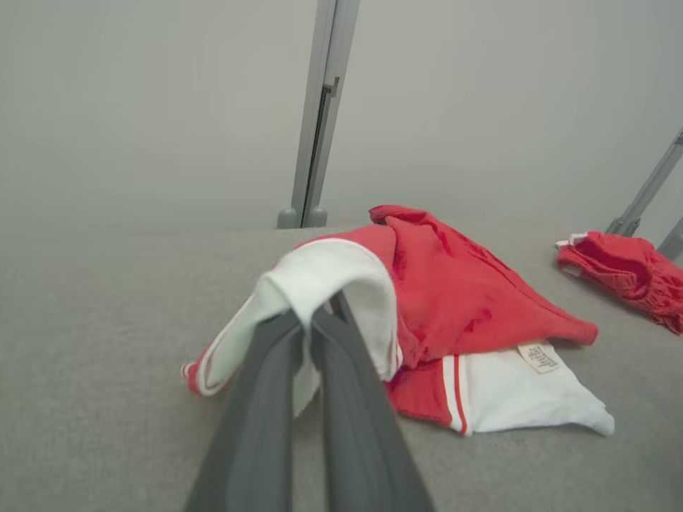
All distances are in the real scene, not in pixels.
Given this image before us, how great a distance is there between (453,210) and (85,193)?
0.800m

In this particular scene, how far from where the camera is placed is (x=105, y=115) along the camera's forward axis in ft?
1.663

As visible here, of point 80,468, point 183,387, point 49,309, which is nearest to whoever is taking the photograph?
point 80,468

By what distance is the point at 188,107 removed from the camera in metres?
0.547

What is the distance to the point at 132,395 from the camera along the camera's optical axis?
8.48 inches

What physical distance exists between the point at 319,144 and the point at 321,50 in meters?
0.168

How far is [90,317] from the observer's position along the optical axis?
0.853ft

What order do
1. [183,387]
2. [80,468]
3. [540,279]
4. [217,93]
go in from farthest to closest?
1. [217,93]
2. [540,279]
3. [183,387]
4. [80,468]

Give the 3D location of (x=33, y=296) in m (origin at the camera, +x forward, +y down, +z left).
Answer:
(0.268, 0.034, 0.259)

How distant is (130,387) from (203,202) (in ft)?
1.618

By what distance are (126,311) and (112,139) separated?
405 mm

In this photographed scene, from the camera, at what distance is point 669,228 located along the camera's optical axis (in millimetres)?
1094

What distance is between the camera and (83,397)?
208mm

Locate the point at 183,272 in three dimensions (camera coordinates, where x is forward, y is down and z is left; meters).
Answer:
(0.326, 0.016, 0.153)

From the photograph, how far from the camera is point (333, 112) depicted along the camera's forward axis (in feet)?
2.115

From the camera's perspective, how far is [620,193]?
107.2 cm

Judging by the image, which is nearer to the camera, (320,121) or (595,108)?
(320,121)

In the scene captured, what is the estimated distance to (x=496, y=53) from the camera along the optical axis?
68.6cm

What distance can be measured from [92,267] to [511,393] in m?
0.380

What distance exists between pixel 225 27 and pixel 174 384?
20.34 inches

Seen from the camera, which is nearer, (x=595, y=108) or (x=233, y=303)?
(x=233, y=303)

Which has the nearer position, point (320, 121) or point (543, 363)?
point (543, 363)

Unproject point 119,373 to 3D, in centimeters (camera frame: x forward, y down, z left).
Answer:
(22.6, 8.1, 15.1)
